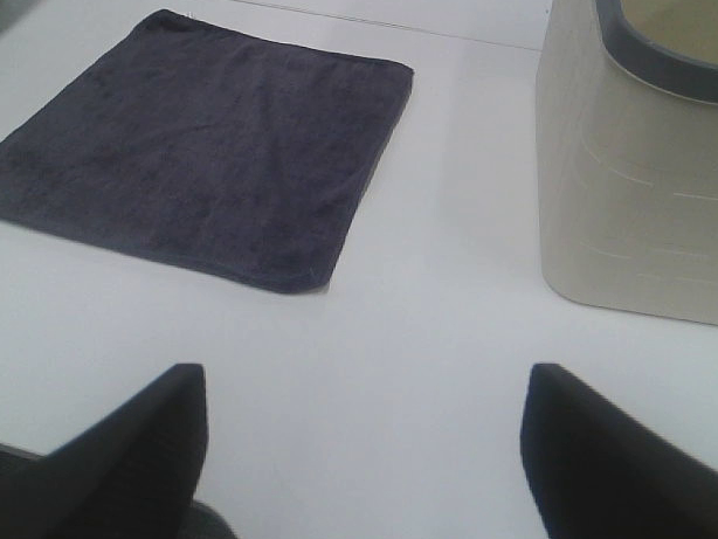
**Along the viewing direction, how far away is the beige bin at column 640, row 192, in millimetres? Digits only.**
340

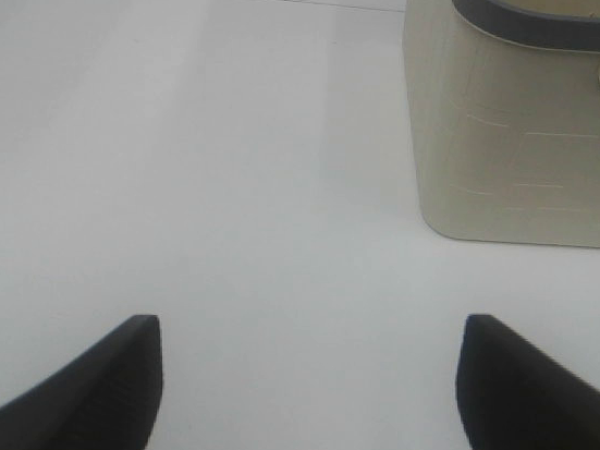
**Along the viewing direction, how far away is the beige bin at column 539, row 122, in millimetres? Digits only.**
337

